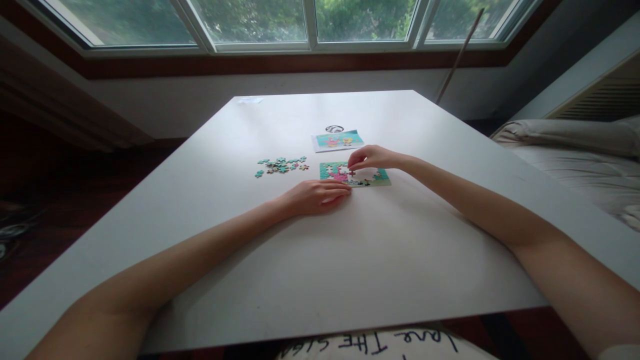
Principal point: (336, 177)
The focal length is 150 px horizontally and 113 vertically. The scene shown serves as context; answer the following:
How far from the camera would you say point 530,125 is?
3.350 ft

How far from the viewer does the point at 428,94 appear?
1.391 meters

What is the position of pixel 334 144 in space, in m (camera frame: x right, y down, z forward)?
(-0.005, -0.126, 0.443)

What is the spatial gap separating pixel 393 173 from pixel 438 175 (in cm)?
11.1

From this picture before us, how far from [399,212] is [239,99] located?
0.940m

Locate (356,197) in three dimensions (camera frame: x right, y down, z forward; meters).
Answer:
(0.041, 0.054, 0.305)

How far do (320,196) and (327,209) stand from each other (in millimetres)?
38

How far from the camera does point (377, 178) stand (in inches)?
13.55

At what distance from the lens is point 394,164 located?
0.909ft

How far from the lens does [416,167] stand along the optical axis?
10.26 inches

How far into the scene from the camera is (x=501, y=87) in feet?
5.273

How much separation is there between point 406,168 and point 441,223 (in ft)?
0.453

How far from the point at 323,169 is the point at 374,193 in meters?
0.140

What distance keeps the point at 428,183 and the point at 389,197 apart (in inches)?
3.06

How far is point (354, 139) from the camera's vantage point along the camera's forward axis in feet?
1.511

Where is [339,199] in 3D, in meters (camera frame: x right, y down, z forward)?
(0.006, 0.056, 0.286)

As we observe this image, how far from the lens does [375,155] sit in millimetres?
292

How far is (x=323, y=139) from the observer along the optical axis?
1.518 ft
